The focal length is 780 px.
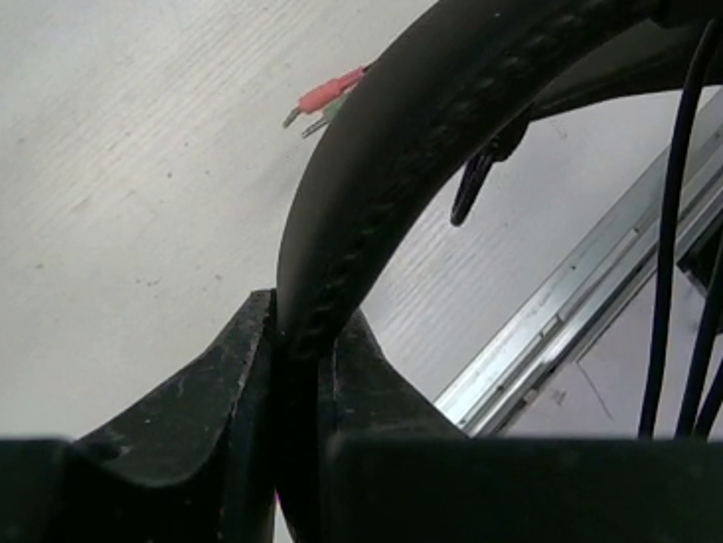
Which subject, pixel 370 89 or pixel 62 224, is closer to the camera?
pixel 370 89

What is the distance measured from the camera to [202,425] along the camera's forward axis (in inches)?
3.31

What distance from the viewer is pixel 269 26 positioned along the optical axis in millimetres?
416

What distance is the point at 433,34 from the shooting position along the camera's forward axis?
0.10 meters

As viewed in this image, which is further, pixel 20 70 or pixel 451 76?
pixel 20 70

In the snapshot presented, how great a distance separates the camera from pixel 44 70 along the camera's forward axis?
15.13 inches

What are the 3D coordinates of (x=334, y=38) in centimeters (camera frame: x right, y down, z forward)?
(-1.5, -13.0, 42.6)

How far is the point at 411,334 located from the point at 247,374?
342 millimetres

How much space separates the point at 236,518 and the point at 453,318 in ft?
1.23

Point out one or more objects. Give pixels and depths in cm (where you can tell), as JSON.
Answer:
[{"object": "stitched headband", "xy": [449, 101], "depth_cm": 9.3}, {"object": "headphones", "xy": [488, 62], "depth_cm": 9.2}, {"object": "reddish plug", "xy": [326, 95]}]

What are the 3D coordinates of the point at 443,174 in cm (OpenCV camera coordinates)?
(1.0, -1.2, 9.8)

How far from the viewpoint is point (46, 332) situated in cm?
38.5

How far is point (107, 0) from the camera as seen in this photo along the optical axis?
1.289 ft

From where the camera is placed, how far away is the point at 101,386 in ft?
1.29

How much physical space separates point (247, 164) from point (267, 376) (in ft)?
1.04

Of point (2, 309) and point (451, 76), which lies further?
point (2, 309)

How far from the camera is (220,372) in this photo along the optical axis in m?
0.10

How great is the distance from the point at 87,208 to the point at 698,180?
364mm
